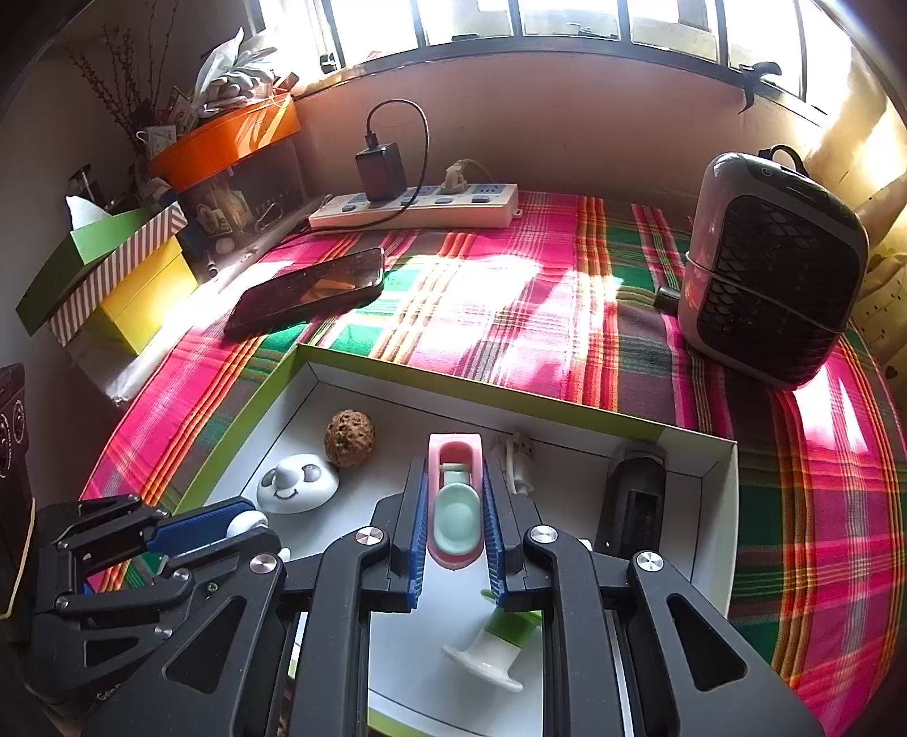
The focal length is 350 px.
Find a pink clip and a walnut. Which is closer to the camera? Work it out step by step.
Pink clip: at (458, 446), depth ≈ 11.7 cm
Walnut: at (351, 431), depth ≈ 16.3 cm
Comparison: 11.7 < 16.3
Closer: pink clip
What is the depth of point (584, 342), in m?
0.21
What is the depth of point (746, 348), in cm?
15.2
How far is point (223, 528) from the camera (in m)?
0.13
